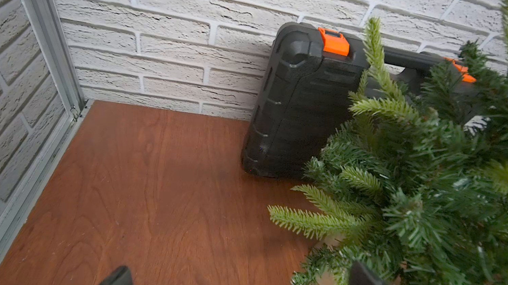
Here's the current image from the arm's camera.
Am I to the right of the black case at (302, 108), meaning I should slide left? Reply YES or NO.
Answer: NO.
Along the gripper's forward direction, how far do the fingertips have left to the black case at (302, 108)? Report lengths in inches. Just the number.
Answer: 10.6
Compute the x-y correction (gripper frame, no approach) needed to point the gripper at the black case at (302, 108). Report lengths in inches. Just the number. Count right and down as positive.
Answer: [3.6, 1.1]
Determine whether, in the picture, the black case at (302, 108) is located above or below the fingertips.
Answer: Above.
